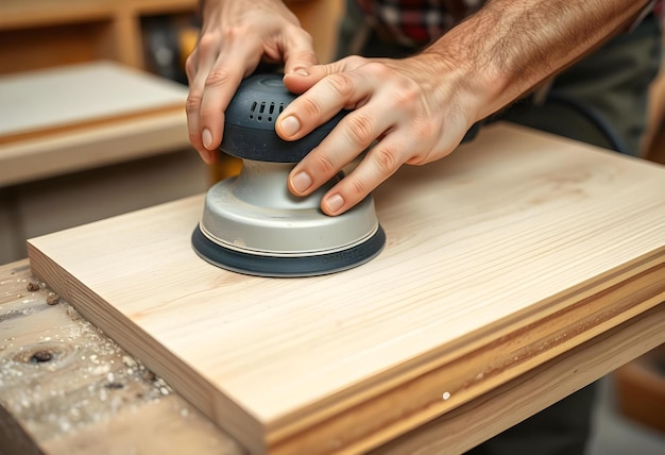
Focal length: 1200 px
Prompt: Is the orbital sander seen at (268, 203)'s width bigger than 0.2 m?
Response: no

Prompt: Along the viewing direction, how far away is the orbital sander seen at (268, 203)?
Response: ~0.789 m

